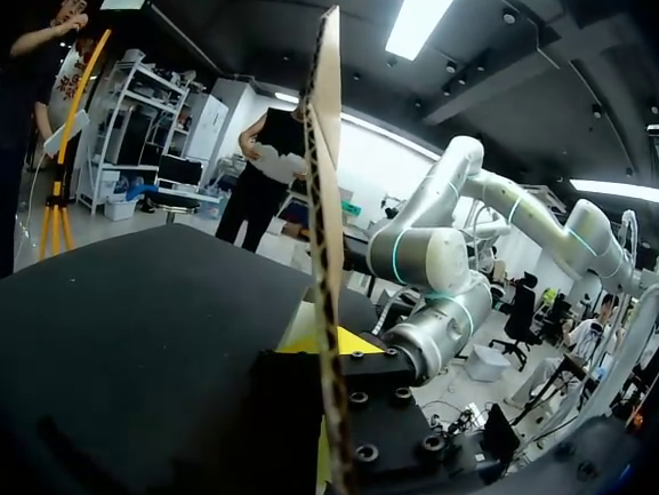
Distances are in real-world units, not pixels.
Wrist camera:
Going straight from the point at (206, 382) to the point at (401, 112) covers 4.95 m.
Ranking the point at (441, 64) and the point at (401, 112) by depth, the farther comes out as the point at (401, 112).
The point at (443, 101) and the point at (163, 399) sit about 4.21 m from each other.
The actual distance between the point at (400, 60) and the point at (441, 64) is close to 0.63 m.
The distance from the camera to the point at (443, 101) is 2.97 m.
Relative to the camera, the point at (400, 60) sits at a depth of 2.64 m.
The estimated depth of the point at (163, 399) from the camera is 0.18 m.
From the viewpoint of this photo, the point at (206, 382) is 0.23 m away.
